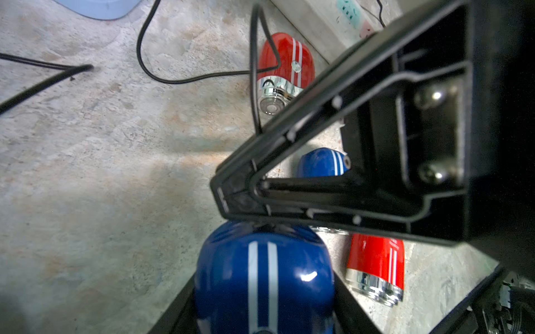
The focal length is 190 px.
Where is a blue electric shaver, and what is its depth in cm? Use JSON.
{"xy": [263, 277], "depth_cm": 6.1}
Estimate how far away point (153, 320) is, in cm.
11.1
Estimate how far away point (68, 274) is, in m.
0.099
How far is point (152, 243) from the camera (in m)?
0.118
